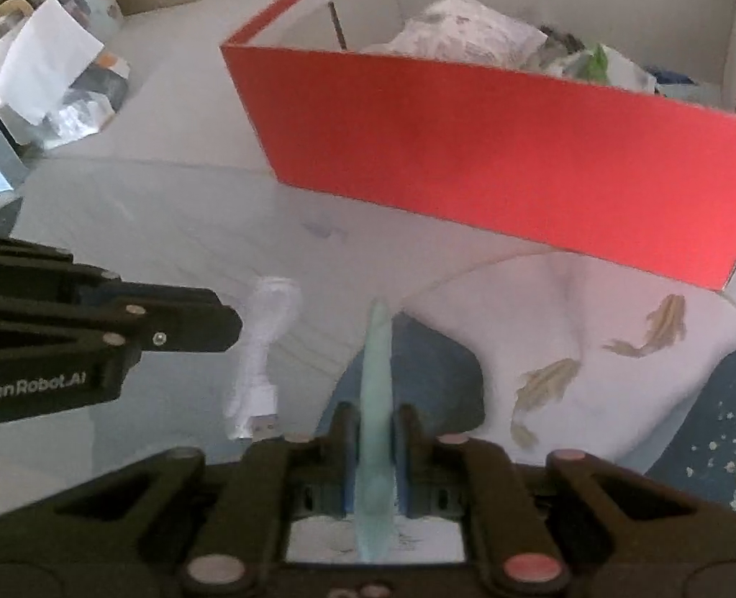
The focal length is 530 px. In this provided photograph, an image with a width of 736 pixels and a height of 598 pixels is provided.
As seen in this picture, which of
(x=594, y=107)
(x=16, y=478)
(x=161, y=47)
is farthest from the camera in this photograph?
(x=161, y=47)

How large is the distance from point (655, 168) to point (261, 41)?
0.222 meters

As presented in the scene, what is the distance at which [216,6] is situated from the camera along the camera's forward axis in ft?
1.935

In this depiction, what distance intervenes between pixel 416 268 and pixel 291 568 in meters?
0.233

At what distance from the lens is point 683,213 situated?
0.205 meters

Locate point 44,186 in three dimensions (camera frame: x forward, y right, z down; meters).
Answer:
(0.430, -0.303, -0.104)

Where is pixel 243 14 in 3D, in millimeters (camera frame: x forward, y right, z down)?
(550, -146, -330)

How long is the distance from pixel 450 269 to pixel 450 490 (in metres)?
0.194

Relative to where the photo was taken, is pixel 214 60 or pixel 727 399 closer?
pixel 727 399

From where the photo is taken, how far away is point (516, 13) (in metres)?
0.363

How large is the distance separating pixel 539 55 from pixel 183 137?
286 mm

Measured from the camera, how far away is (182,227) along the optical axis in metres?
0.344

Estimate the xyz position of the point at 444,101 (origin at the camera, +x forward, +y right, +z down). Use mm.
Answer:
(222, 33, -86)

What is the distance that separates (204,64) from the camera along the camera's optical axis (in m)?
0.489

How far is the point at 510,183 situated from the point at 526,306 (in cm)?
6.0

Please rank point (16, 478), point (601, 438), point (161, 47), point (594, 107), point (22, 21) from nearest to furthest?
point (594, 107)
point (601, 438)
point (16, 478)
point (22, 21)
point (161, 47)

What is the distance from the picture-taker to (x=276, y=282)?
297 millimetres

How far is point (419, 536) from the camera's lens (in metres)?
0.203

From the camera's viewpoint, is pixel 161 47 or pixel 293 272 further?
pixel 161 47

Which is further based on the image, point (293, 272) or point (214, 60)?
point (214, 60)

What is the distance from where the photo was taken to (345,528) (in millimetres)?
211

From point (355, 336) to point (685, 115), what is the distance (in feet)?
0.594

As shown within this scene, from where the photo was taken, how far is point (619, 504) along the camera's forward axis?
73mm
